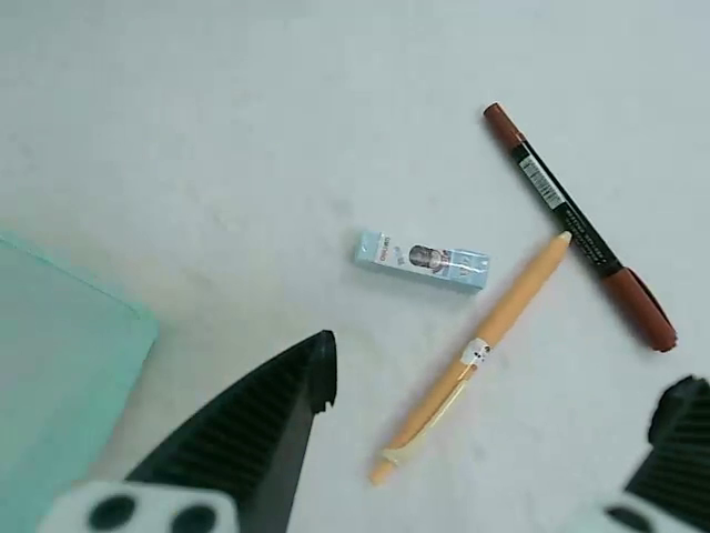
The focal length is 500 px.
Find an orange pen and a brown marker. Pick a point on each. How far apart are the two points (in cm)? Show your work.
Orange pen: at (477, 356), depth ~ 20.9 cm
Brown marker: at (577, 221), depth ~ 21.7 cm
Difference across the image ~ 7.3 cm
Depth difference = 21.7 - 20.9 = 0.8 cm
Total distance = sqrt(difference across the image**2 + depth difference**2) = sqrt(7.3**2 + 0.8**2) = 7.3 cm
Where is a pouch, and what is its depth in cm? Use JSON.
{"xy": [56, 368], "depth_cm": 21.4}
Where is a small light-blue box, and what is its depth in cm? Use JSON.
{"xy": [422, 259], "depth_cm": 20.8}
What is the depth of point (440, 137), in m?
0.23
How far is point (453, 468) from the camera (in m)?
0.21
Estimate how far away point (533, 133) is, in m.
0.23
